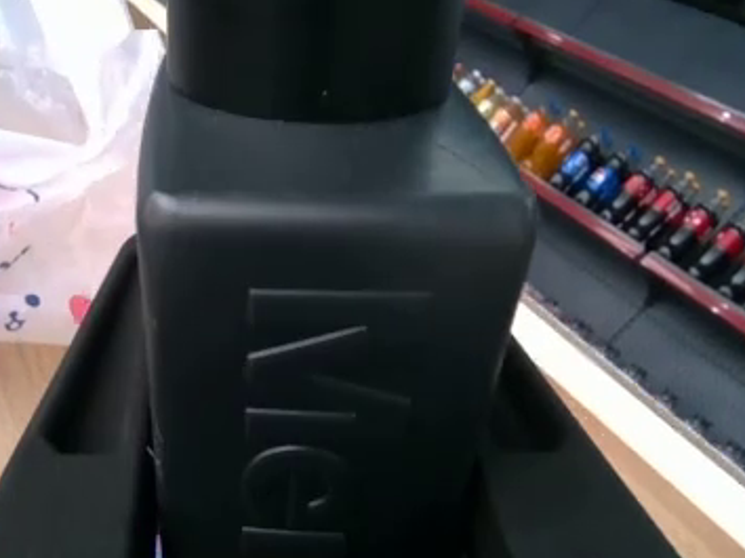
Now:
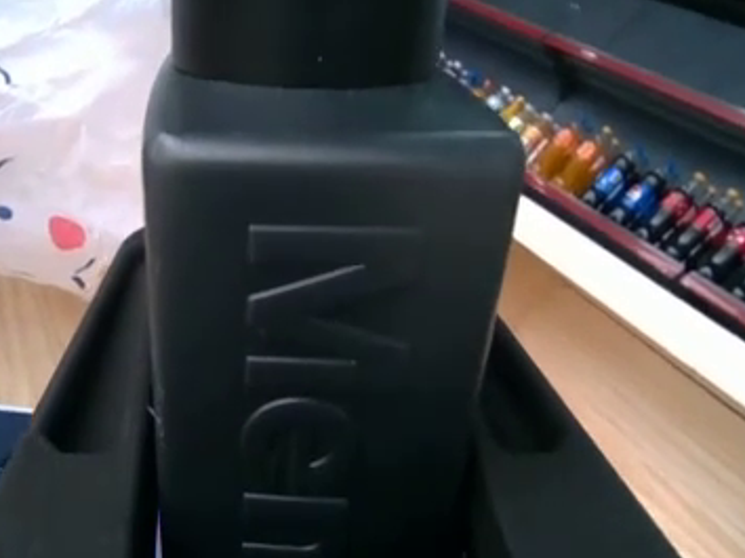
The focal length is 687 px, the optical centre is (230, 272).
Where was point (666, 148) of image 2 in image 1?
[628, 131]
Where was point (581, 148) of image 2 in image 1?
[549, 131]
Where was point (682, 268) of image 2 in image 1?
[643, 248]
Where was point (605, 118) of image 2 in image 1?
[571, 100]
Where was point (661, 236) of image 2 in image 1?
[624, 218]
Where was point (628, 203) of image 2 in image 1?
[592, 185]
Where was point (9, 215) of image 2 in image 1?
[37, 302]
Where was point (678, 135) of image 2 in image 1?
[641, 118]
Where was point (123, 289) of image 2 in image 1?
on the gripper
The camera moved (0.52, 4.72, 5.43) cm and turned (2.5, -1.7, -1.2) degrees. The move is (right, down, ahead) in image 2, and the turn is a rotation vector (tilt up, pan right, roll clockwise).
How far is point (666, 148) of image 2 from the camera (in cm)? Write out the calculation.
In image 1: (628, 131)
Lens distortion: small
Without the rotation = (628, 131) rotated by (-2.5, 1.7, 1.2) degrees = (655, 168)
Disparity in y = 168 - 148 = 20 px
Pixels from centre = 168 - 272 = -104 px
Depth = (focal length · move down - pixels from centre · move ahead) / disparity = (687 · 4.72 - (-104) · 5.43) / 20 = (3242.64 - (-564.72)) / 20 = 3807.36 / 20 = 190.4 cm
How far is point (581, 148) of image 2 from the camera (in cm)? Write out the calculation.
In image 1: (549, 131)
Lens distortion: small
Without the rotation = (549, 131) rotated by (-2.5, 1.7, 1.2) degrees = (574, 167)
Disparity in y = 167 - 148 = 19 px
Pixels from centre = 167 - 272 = -105 px
Depth = (focal length · move down - pixels from centre · move ahead) / disparity = (687 · 4.72 - (-105) · 5.43) / 19 = (3242.64 - (-570.15)) / 19 = 3812.79 / 19 = 200.7 cm
